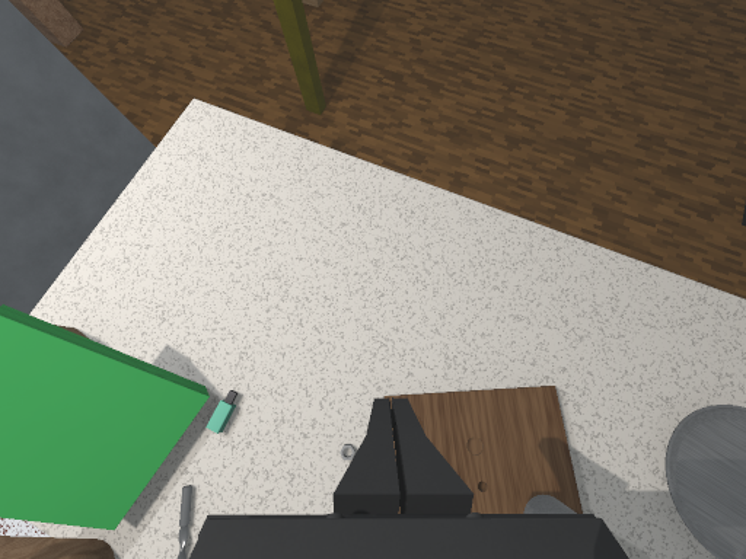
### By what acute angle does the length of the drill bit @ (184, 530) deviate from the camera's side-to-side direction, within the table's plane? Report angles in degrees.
86°

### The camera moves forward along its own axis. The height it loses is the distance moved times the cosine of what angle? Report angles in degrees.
17°

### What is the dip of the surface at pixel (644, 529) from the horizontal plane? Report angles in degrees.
0°

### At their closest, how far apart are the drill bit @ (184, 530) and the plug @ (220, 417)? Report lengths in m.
0.05 meters

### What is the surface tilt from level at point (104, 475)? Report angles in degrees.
46°

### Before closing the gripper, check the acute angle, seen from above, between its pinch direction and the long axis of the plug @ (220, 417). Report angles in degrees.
66°

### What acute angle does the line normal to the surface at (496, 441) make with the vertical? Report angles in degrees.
0°

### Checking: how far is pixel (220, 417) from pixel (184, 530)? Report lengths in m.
0.10 meters

